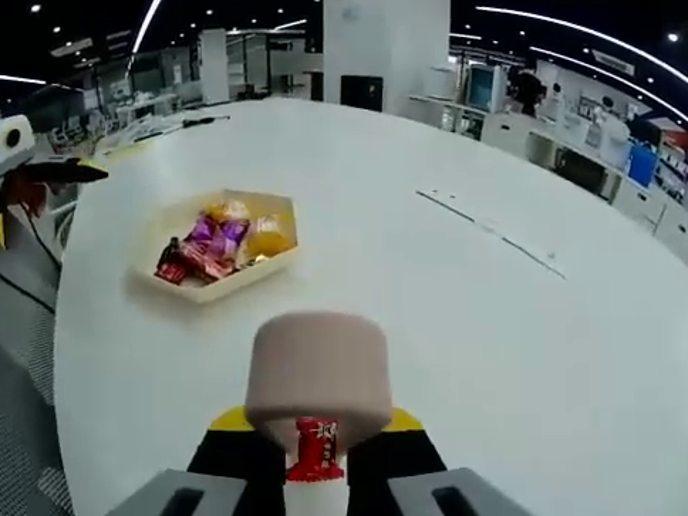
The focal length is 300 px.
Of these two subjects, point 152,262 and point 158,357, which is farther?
point 152,262

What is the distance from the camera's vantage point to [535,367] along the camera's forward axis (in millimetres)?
225

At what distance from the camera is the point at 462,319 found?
27.4cm

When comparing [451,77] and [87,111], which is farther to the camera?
[87,111]

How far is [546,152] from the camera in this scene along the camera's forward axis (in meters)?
2.233

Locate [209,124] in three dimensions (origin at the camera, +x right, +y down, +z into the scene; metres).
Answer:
(-0.535, -0.555, 1.054)

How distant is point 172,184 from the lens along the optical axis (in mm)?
522

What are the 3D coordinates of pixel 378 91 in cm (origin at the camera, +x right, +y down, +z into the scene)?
(36.5, -162.0, 260.1)

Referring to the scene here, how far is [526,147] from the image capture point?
1.881 metres

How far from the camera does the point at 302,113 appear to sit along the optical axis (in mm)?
1179

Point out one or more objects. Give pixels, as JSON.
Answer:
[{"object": "red candy", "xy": [317, 448]}]

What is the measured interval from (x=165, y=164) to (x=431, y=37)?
3.255m

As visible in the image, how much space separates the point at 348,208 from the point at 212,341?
0.282 meters

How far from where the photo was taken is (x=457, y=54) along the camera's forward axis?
5423mm

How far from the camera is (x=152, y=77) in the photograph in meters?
4.590

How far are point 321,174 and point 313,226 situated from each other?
0.201 metres

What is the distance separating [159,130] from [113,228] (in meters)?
0.867

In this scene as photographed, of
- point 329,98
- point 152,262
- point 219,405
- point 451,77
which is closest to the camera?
point 219,405
